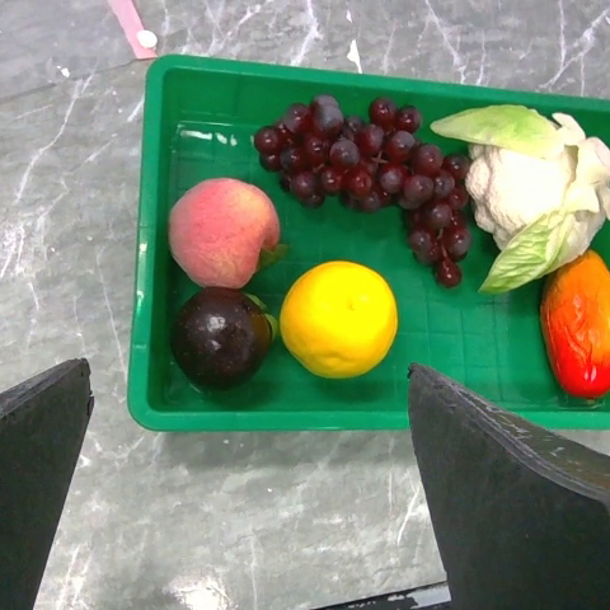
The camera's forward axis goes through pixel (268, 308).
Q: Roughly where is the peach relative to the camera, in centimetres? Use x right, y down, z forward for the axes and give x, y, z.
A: (-2.8, -5.6, 33.6)
